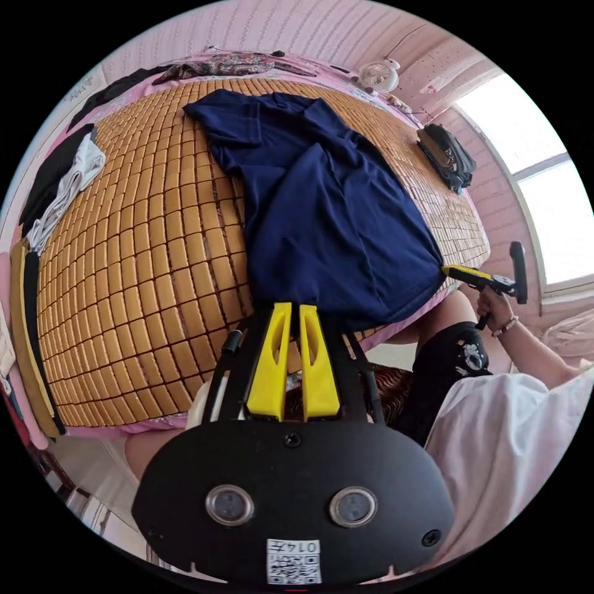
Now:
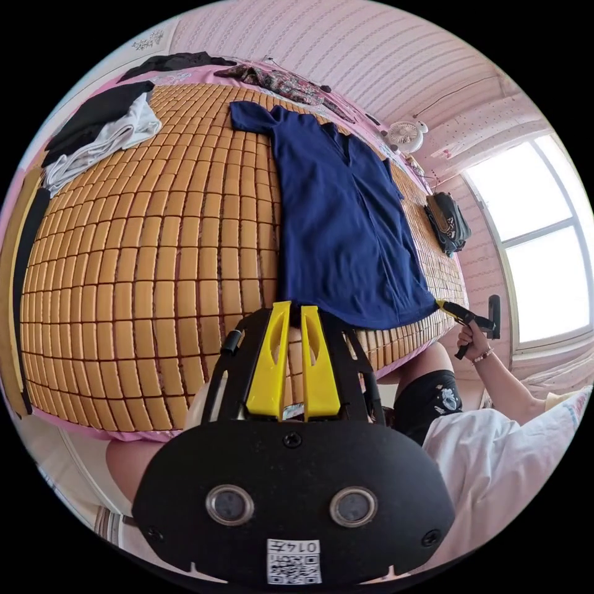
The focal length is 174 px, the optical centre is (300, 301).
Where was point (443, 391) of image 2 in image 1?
[466, 347]
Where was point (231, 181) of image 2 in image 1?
[171, 177]
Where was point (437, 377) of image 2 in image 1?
[459, 331]
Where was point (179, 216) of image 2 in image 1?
[131, 228]
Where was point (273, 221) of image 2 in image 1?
[216, 198]
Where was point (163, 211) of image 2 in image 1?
[118, 229]
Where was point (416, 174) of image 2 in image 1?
[402, 112]
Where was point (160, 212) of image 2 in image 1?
[117, 231]
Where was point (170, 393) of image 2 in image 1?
[154, 382]
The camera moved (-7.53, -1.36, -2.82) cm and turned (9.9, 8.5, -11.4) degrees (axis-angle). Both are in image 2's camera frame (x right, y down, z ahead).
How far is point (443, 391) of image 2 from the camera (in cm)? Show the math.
Same point in image 1: (466, 347)
Lens distortion: too large to triangulate
Estimated depth ≈ 31.4 cm
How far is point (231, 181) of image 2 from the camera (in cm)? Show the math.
Same point in image 1: (171, 177)
Lens distortion: too large to triangulate
Estimated depth ≈ 20.3 cm
